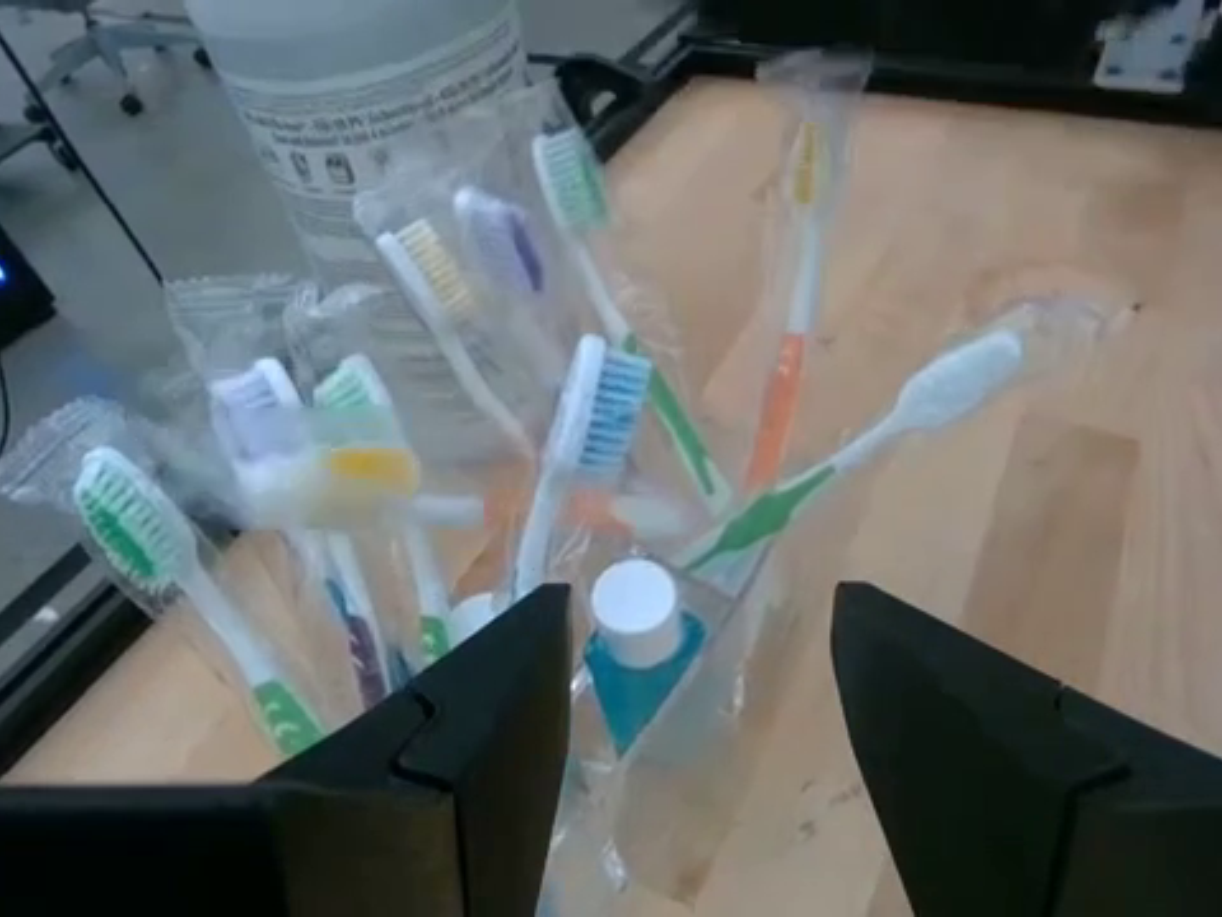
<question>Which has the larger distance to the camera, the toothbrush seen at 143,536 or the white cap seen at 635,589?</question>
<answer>The white cap</answer>
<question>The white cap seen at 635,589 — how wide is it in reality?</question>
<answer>Roughly 2.1 centimetres</answer>
